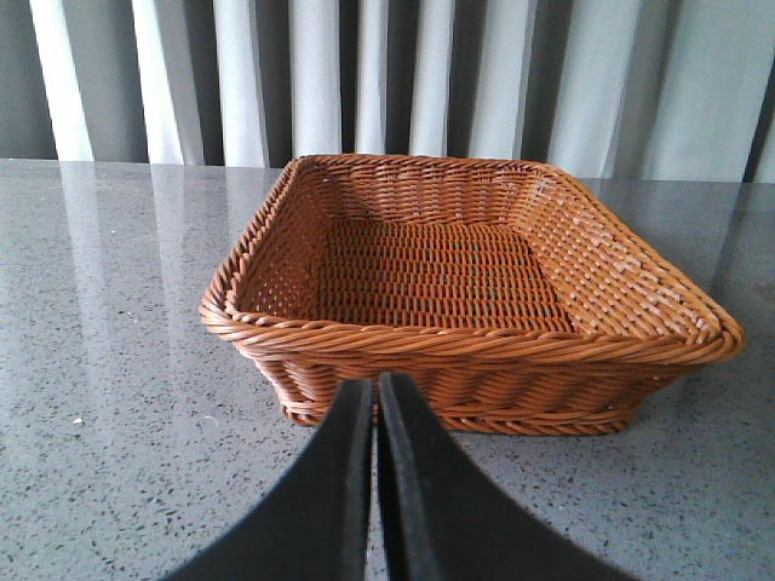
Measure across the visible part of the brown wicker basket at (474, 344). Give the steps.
Real span ~ 24.2 cm
Edge pixels: (211, 283), (721, 306)
Apparent span = sqrt((721 - 211)**2 + (306 - 283)**2) = 511 px
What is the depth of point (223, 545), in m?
0.062
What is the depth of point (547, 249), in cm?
47.2
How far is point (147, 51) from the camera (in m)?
0.716
